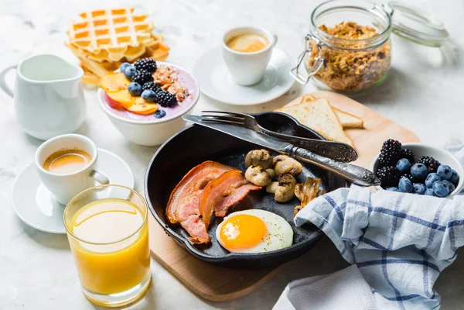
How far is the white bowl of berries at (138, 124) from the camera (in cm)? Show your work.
Edges: (111, 122), (198, 85)
Actual size ≈ 11.3 cm
Apparent size = √((198 − 111)² + (122 − 85)²) = 95 px
Focal length ≈ 720 px
Depth = focal length × actual size ÷ apparent size = 720 × 11.3 ÷ 95 = 85.6 cm
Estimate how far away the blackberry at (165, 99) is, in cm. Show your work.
Edges: (155, 101), (177, 101)
Actual size ≈ 2.6 cm
Apparent size = 177 − 155 = 22 px
Depth = focal length × actual size ÷ apparent size = 720 × 2.6 ÷ 22 = 85.1 cm
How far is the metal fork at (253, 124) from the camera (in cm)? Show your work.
Edges: (202, 110), (357, 157)
Actual size ≈ 17.2 cm
Apparent size = √((357 − 202)² + (157 − 110)²) = 162 px
Depth = focal length × actual size ÷ apparent size = 720 × 17.2 ÷ 162 = 76.4 cm
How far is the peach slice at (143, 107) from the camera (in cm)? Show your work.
Edges: (133, 98), (158, 109)
Actual size ≈ 3.1 cm
Apparent size = √((158 − 133)² + (109 − 98)²) = 27 px
Depth = focal length × actual size ÷ apparent size = 720 × 3.1 ÷ 27 = 82.7 cm
